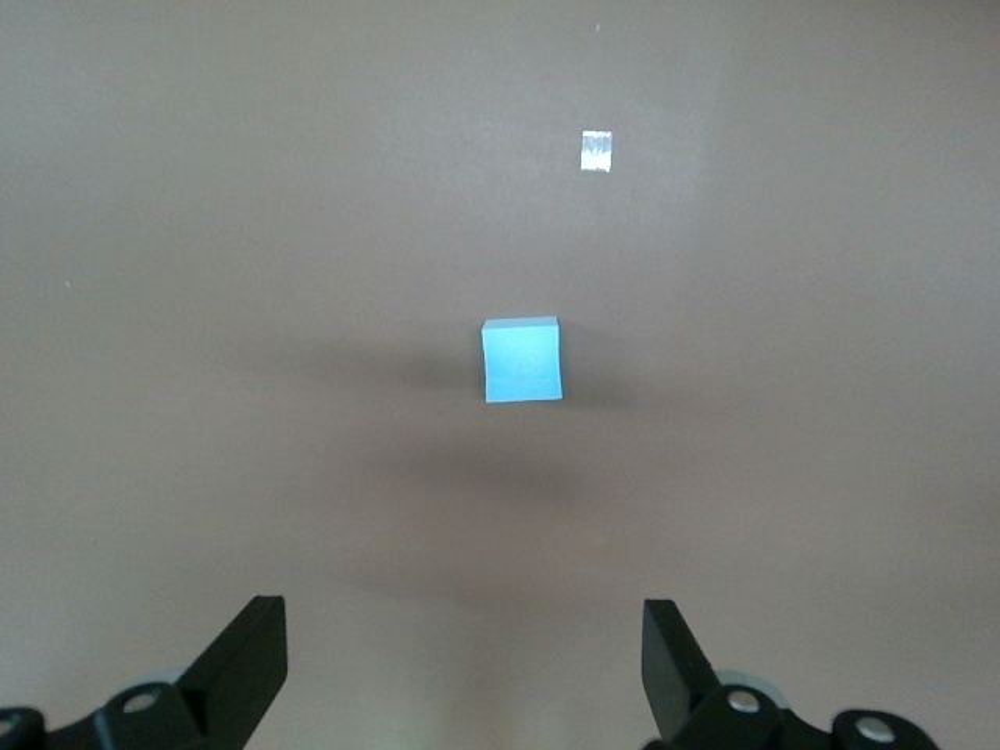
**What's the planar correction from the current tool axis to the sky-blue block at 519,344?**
Move the gripper 21 millimetres to the right and 64 millimetres up.

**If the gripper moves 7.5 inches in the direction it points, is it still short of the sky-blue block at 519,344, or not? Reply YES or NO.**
YES

